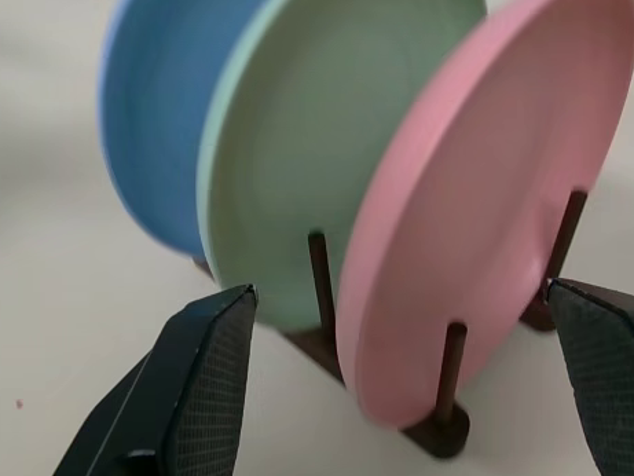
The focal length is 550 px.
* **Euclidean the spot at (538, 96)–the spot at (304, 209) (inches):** 4
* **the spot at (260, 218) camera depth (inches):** 8
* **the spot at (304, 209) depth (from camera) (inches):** 9
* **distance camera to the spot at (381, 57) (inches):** 8
